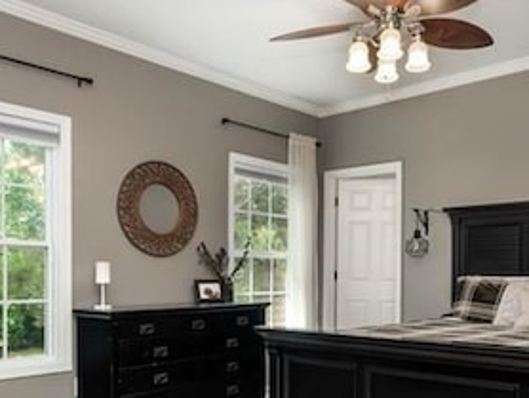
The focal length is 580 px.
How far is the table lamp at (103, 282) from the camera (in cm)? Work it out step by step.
Endpoints: (102, 260), (102, 309)
Actual size ≈ 33.6 cm
Size in pixels = 309 − 260 = 49 px
Distance from the camera = focal length × actual size ÷ size in pixels = 580 × 33.6 ÷ 49 = 397.7 cm
